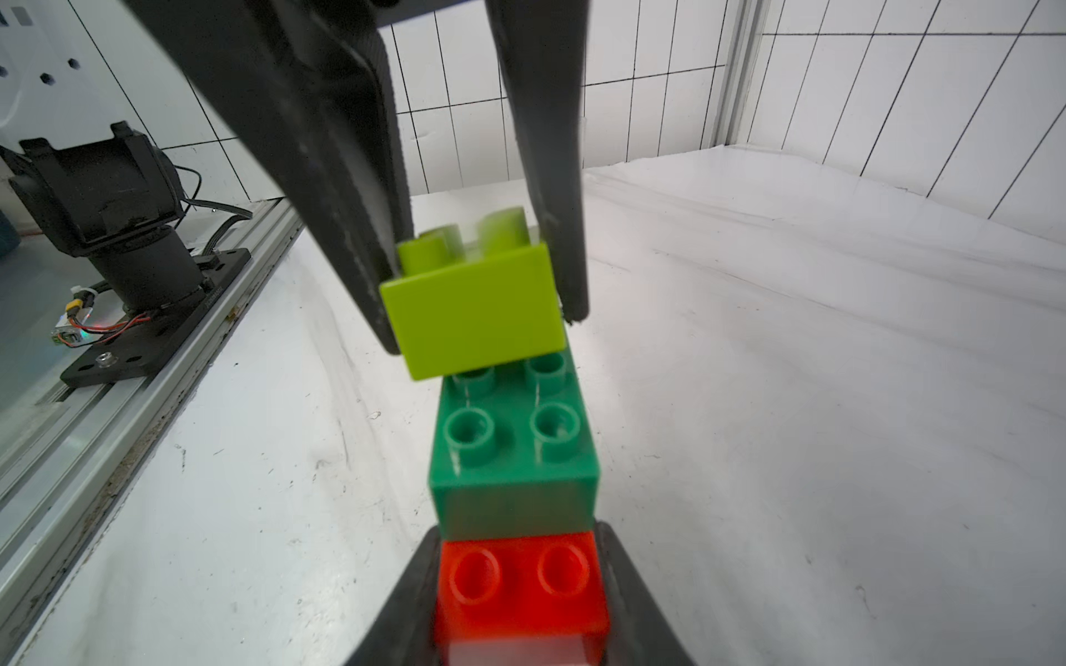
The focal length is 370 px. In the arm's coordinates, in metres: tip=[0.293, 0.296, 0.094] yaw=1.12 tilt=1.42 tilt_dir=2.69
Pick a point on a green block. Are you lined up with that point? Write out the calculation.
Green block: pixel (472, 308)
Spot straight below the gripper: (520, 546)
Gap right in the image ≈ -0.008 m
Gap up in the image ≈ 0.015 m
Image right, in the arm's axes = (cos(yaw), sin(yaw)) = (cos(1.12), sin(1.12)) = (0.436, 0.900)
Image up, in the arm's axes = (-sin(yaw), cos(yaw)) = (-0.900, 0.436)
Move = gap right · image right + gap up · image up = -0.008 · (0.436, 0.900) + 0.015 · (-0.900, 0.436) = (-0.017, -0.001) m
Target = tip + move = (0.293, 0.296) + (-0.017, -0.001) = (0.276, 0.295) m
Length of the move = √((-0.017)² + (-0.001)²) = 0.017 m
Lined up (within 0.02 m)? 0.017 < 0.02, so yes
